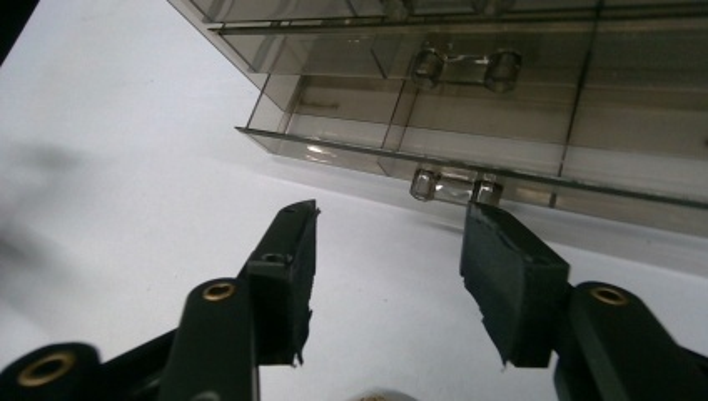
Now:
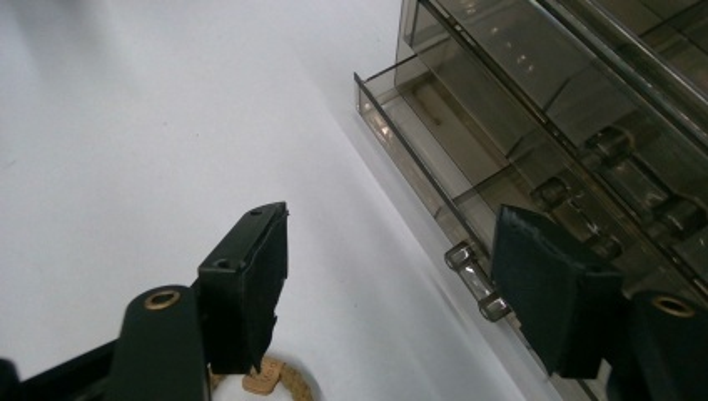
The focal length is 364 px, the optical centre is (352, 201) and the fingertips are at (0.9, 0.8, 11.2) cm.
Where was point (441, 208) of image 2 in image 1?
[379, 162]
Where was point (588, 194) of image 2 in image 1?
[456, 40]
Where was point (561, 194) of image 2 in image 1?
[435, 60]
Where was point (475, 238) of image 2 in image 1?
[421, 159]
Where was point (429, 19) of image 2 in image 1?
[255, 39]
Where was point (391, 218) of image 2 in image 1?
[355, 205]
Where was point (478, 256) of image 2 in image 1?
[437, 171]
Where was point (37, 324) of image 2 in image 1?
out of view
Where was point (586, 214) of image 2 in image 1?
[469, 55]
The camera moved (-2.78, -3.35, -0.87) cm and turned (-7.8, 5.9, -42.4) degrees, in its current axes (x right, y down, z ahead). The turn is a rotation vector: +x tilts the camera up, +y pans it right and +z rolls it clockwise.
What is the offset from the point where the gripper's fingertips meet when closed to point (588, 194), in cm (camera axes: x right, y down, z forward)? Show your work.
In image 1: (456, 40)
Lens distortion: small
Without the rotation = (456, 40) rotated by (7.8, -5.9, 42.4) degrees = (523, 93)
Shift in y = 93 − 194 = -101 px
Pixels from centre = 93 − 201 = -108 px
Depth = (focal length × move down − pixels from centre × move ahead) ÷ shift = (364 × (-3.35) − (-108) × (-0.87)) ÷ (-101) = (-1219.4 − 93.96) ÷ (-101) = -1313.36 ÷ (-101) = 13.0 cm
Right of the camera = (x − centre x) × depth ÷ focal length = (588 − 352) × 13.0 ÷ 364 = 8.4 cm
Down from the camera = (y − centre y) × depth ÷ focal length = (194 − 201) × 13.0 ÷ 364 = -0.2 cm
Offset = (right, down, depth) − fingertips = (8.4, -0.2, 13.0) − (0.9, 0.8, 11.2) = (7.5, -1.0, 1.8) cm
Between the fingers? no
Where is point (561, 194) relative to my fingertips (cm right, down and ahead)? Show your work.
In image 1: (435, 60)
Lens distortion: small
Without the rotation = (435, 60) rotated by (7.8, -5.9, 42.4) degrees = (494, 93)
Shift in y = 93 − 194 = -101 px
Pixels from centre = 93 − 201 = -108 px
Depth = (focal length × move down − pixels from centre × move ahead) ÷ shift = (364 × (-3.35) − (-108) × (-0.87)) ÷ (-101) = (-1219.4 − 93.96) ÷ (-101) = -1313.36 ÷ (-101) = 13.0 cm
Right of the camera = (x − centre x) × depth ÷ focal length = (561 − 352) × 13.0 ÷ 364 = 7.5 cm
Down from the camera = (y − centre y) × depth ÷ focal length = (194 − 201) × 13.0 ÷ 364 = -0.2 cm
Offset = (right, down, depth) − fingertips = (7.5, -0.2, 13.0) − (0.9, 0.8, 11.2) = (6.6, -1.0, 1.8) cm
Between the fingers? no
